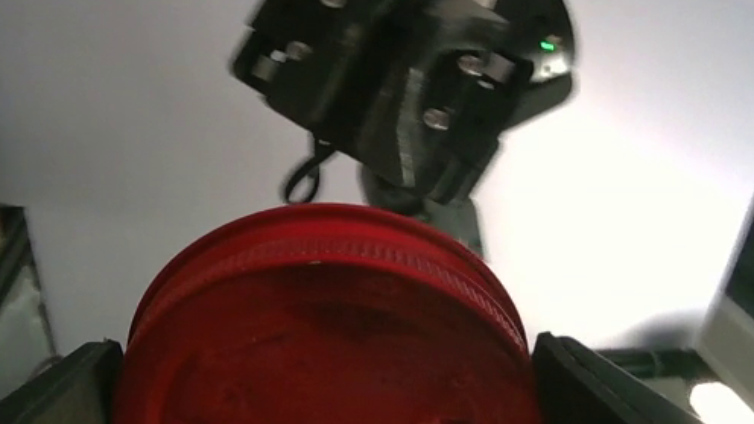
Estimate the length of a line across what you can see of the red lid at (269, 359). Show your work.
True span ≈ 5.4 cm
Edge pixels: (125, 359), (528, 359)
Span in pixels = 528 - 125 = 403 px
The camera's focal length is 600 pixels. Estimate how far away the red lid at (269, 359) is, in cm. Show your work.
Depth = focal length · true span / span in pixels = 600 · 5.4 / 403 = 8.0 cm
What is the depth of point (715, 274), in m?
0.848
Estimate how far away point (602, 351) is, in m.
0.894
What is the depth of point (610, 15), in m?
0.658
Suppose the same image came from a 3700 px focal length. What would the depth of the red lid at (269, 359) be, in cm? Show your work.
Depth = focal length · true span / span in pixels = 3700 · 5.4 / 403 = 49.6 cm
